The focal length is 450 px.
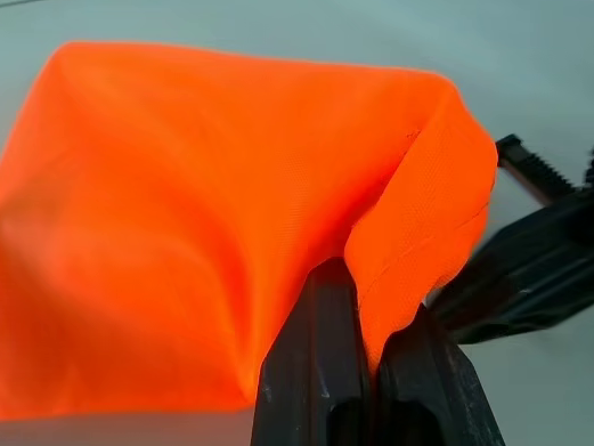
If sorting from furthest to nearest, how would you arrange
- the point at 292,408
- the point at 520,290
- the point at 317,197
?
the point at 520,290, the point at 317,197, the point at 292,408

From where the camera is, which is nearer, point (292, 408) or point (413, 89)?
point (292, 408)

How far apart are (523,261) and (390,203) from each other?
0.235 feet

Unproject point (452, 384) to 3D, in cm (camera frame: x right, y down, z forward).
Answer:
(2.1, 2.2, 6.0)

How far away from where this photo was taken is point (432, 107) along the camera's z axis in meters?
0.092

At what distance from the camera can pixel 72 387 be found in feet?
0.379

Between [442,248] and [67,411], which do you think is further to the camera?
[67,411]

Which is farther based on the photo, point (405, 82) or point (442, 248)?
point (405, 82)

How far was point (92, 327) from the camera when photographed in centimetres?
11.8

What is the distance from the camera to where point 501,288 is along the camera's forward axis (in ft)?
0.400

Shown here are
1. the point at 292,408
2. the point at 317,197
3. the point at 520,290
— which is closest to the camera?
the point at 292,408

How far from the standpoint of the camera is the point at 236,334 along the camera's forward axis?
0.107 metres

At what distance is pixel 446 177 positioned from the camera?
3.00 inches

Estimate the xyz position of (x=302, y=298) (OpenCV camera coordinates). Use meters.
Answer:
(0.001, 0.012, 0.072)

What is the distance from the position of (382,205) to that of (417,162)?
10mm

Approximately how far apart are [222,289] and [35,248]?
61 mm

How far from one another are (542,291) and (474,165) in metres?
0.060

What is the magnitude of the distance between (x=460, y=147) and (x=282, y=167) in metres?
0.038

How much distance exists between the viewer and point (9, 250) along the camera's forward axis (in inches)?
5.06

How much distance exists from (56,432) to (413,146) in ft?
0.362

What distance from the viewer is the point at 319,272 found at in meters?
0.077

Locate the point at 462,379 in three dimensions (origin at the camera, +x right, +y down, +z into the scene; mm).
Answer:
(23, 22, 61)

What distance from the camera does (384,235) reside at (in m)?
0.072
